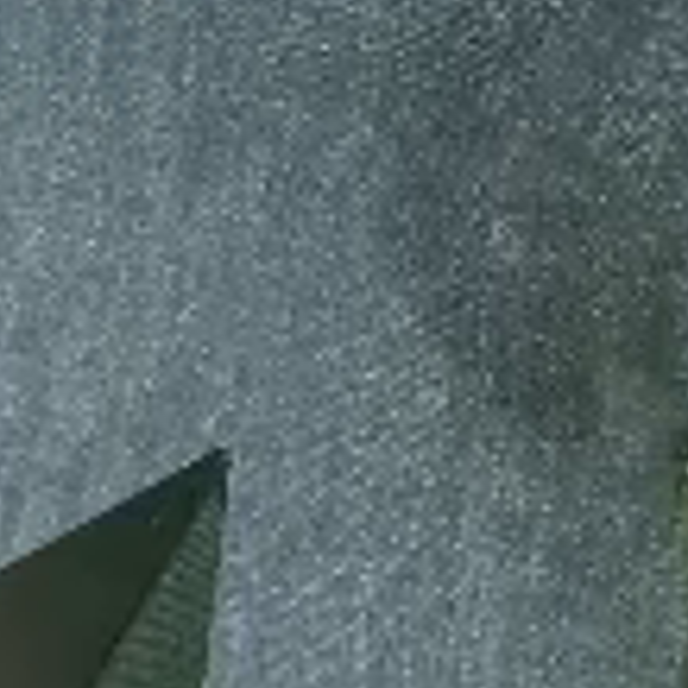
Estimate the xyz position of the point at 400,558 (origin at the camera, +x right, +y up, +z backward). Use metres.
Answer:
(0.008, -0.029, -0.209)

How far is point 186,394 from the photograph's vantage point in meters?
0.225

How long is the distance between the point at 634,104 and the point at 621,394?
36 millimetres

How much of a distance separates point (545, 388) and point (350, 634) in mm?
48

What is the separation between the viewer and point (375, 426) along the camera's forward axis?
20.8 centimetres

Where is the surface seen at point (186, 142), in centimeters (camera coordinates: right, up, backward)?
(-2.3, 2.9, -21.8)

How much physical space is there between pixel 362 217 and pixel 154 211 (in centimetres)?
3.6

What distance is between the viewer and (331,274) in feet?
0.682

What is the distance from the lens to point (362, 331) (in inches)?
8.14

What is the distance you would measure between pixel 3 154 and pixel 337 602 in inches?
3.40

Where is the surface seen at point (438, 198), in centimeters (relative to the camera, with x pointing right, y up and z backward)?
(1.2, 1.9, -19.8)

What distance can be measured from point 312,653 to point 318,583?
1.1cm

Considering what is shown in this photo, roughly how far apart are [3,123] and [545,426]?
9.9 cm

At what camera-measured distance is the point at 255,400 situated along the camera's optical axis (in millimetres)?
218

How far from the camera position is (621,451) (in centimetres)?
19.0

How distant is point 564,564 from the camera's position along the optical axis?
197 mm

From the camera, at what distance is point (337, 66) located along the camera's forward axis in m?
0.203

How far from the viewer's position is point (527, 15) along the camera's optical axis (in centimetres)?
18.8
